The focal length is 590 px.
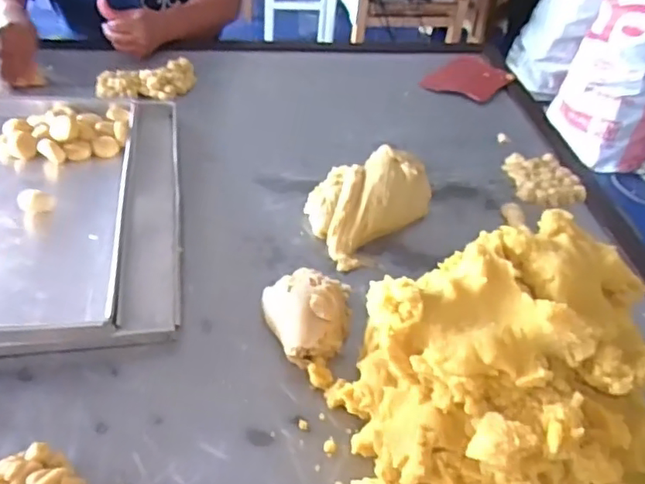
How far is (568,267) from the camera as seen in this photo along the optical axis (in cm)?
54.4

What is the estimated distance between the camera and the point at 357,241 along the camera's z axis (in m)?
0.78

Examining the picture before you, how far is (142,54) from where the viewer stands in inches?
45.11

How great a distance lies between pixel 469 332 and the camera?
508 mm

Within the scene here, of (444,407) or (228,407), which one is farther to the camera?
(228,407)

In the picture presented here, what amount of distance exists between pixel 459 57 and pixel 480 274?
79.4 centimetres

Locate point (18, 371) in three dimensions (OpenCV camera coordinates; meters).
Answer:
(-0.318, 0.135, 0.592)

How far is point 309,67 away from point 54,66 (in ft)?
1.65

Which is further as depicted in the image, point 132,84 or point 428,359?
point 132,84

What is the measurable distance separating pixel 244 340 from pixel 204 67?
0.65 meters

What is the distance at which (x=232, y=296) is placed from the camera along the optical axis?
2.354 feet

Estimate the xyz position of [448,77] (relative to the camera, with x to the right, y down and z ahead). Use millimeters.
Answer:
(239, -315, 1142)

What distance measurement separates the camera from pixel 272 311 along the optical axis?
0.67m

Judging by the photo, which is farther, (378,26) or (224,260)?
(378,26)

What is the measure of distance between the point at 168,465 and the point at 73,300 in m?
0.21

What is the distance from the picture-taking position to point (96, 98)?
991 mm

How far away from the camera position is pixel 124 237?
727mm

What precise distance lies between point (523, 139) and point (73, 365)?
80.0 centimetres

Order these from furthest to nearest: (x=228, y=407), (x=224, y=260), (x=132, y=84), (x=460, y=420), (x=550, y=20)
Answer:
(x=550, y=20)
(x=132, y=84)
(x=224, y=260)
(x=228, y=407)
(x=460, y=420)

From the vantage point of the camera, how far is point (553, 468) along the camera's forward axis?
489 mm

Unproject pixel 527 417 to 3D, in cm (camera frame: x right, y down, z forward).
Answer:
(16.4, 14.1, 48.8)

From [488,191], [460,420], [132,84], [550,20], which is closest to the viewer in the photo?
[460,420]

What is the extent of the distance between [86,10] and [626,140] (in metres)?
1.80
